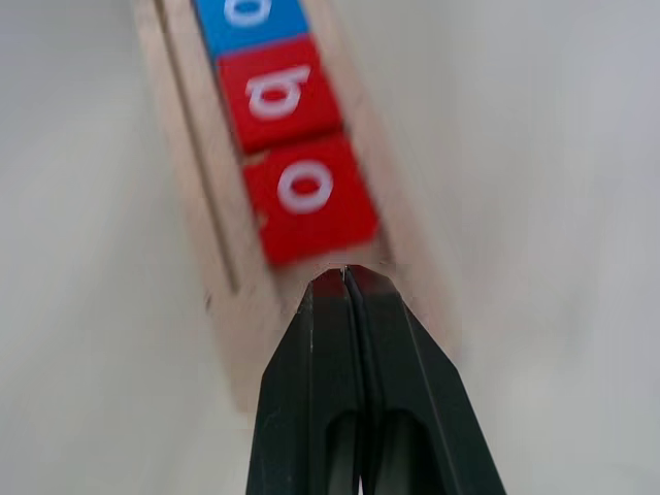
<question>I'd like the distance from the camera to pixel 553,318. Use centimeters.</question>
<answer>12.3 centimeters</answer>
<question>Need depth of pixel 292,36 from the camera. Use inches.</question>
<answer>4.7 inches</answer>
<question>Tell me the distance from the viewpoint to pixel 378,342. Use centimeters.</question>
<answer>6.5 centimeters</answer>
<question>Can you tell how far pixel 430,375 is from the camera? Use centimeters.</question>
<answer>6.4 centimeters</answer>
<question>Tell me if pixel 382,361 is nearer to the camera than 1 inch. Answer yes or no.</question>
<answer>no</answer>
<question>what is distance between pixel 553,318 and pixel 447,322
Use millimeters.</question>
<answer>41 millimeters</answer>
